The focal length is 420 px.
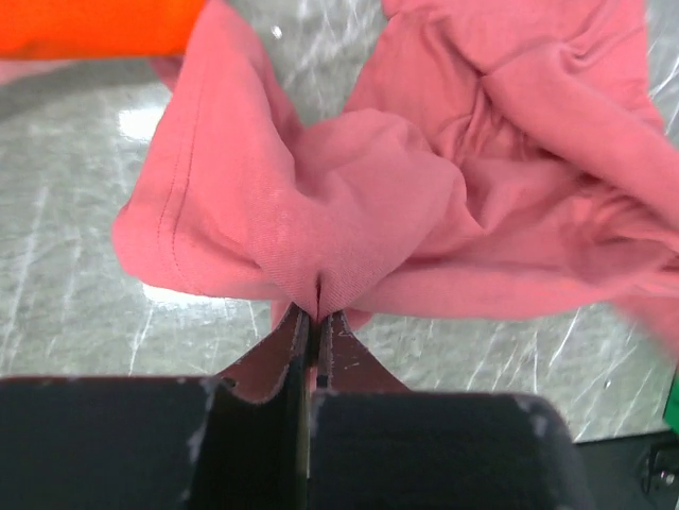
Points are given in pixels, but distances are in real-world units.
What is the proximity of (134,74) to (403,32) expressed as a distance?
0.22 metres

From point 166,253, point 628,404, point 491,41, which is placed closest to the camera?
point 166,253

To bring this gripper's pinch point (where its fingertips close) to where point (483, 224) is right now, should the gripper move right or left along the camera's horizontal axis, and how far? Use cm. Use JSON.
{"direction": "right", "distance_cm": 12.2}

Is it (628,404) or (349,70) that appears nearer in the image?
(349,70)

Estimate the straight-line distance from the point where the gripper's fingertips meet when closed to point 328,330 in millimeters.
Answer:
41

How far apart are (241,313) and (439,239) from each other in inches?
7.56

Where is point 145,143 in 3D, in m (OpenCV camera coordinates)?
(-0.157, -0.093, 0.338)

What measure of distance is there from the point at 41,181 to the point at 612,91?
494 millimetres

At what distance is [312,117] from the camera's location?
0.35m

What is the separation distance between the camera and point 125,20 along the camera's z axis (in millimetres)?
251

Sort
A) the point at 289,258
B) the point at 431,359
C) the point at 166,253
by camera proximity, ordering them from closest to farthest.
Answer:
1. the point at 289,258
2. the point at 166,253
3. the point at 431,359

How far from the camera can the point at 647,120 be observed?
372 millimetres

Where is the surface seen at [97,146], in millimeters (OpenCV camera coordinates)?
(-195, -90, 332)

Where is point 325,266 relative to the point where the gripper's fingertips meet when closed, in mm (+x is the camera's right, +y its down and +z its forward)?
(1, -14, 13)

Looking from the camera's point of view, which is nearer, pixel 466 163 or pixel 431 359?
pixel 466 163

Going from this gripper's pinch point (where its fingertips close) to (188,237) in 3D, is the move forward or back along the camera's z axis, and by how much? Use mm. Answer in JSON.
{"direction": "forward", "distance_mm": 59}

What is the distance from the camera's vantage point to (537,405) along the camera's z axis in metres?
0.03

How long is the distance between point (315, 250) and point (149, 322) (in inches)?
10.63

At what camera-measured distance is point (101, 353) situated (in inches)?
14.70

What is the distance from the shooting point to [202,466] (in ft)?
0.11

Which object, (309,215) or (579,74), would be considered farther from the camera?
(579,74)

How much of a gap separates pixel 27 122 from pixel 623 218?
0.48m

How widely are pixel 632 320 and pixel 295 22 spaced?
45.9 centimetres

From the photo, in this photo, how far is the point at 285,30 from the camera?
33.3cm

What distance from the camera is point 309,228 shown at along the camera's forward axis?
172mm

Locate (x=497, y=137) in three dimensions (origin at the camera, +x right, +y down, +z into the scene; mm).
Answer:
(139, -104, 360)

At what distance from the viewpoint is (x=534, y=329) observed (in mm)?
436
